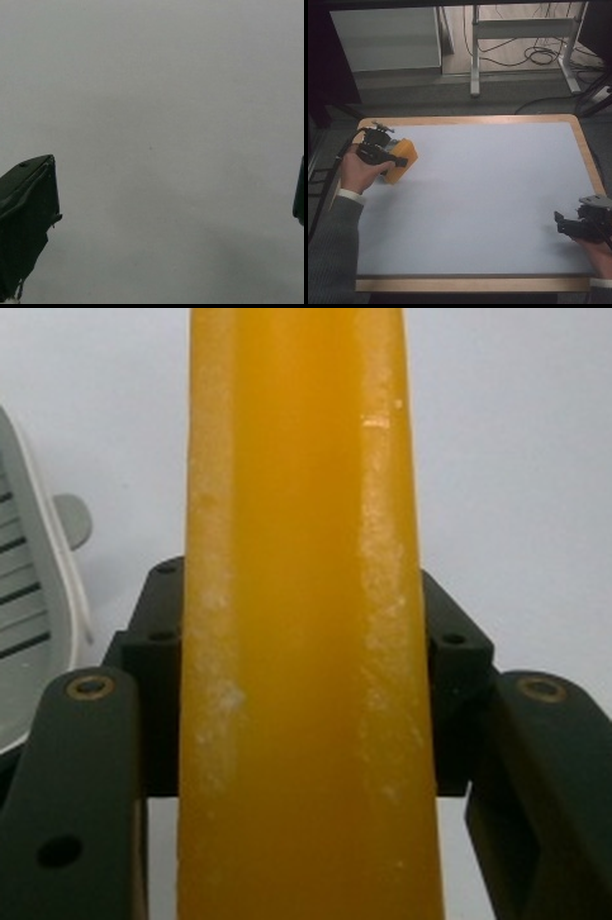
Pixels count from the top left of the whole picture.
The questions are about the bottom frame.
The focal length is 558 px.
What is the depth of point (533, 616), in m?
0.242
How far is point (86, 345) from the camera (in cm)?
24.3
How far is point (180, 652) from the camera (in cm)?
8.4
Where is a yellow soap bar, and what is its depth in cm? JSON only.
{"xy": [301, 627], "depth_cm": 7.5}
